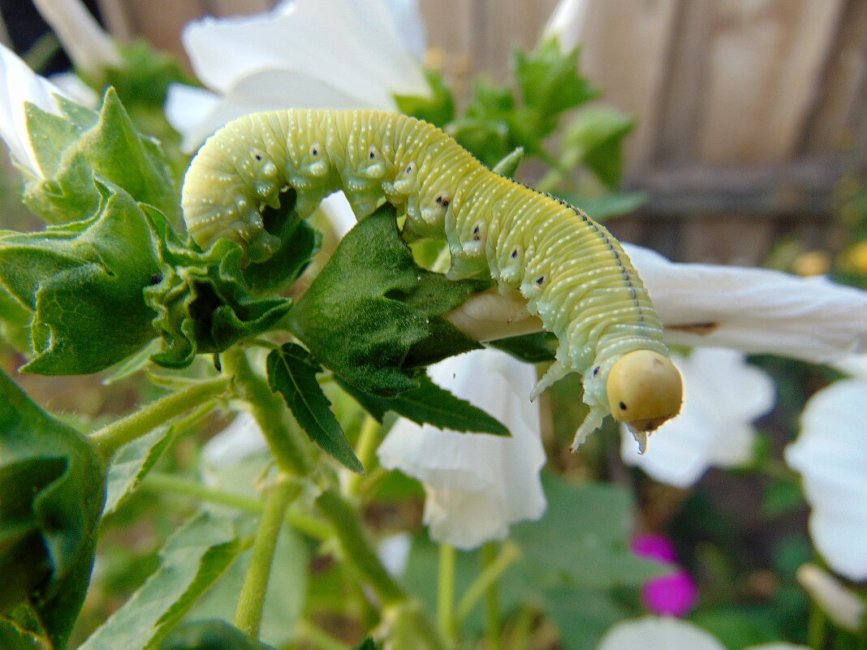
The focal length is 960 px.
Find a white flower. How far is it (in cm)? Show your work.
Position in the image: (475, 460)
Opposite edges: (461, 547), (491, 349)
Span in pixels = √((491 - 461)² + (547 - 349)²) = 200 px
Actual span ≈ 2.6 cm
Distance = focal length × actual span / span in pixels = 960 × 2.6 / 200 = 12.5 cm
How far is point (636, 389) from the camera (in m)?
0.09
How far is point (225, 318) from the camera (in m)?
0.09
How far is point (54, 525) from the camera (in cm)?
8.7
